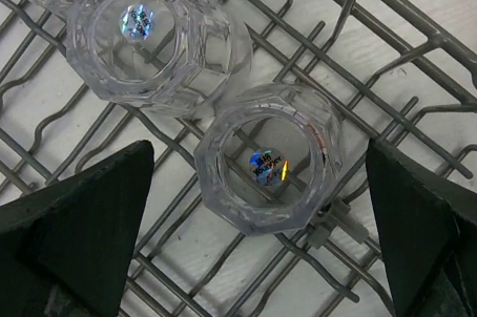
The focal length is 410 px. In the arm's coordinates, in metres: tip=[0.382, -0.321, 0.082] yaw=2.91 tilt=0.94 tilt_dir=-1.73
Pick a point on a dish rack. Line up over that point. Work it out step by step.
Dish rack: at (212, 289)
Going straight down, the gripper lands at: (256, 171)
Gap right in the picture ≈ -0.031 m
Gap up in the picture ≈ -0.065 m
Picture right, in the arm's axes = (cos(yaw), sin(yaw)) = (cos(2.91), sin(2.91)) = (-0.973, 0.230)
Picture up, in the arm's axes = (-sin(yaw), cos(yaw)) = (-0.230, -0.973)
Move = gap right * picture right + gap up * picture up = -0.031 * (-0.973, 0.230) + (-0.065) * (-0.230, -0.973) = (0.045, 0.056) m
Goal = tip + move = (0.382, -0.321) + (0.045, 0.056) = (0.427, -0.265) m
Distance to move = sqrt(0.045^2 + 0.056^2) = 0.072 m
Already lined up (within 0.02 m)? 0.072 >= 0.02, so no
